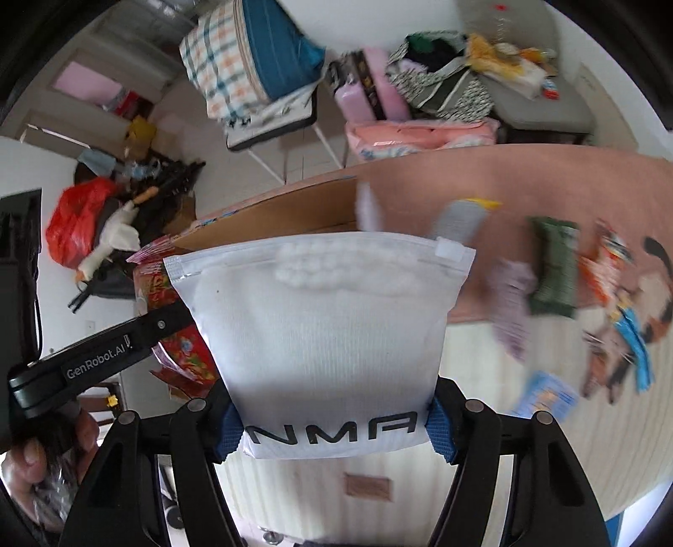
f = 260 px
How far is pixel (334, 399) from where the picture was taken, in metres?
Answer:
Somewhere near 0.082 m.
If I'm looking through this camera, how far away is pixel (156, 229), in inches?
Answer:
I'd say 61.8 in.
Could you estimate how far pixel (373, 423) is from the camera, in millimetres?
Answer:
83 mm from the camera.
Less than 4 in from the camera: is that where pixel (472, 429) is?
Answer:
yes
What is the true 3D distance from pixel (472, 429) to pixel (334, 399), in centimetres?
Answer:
Straight line: 4.7 cm.
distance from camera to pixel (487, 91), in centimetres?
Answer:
It's roughly 56.5 cm from the lens.
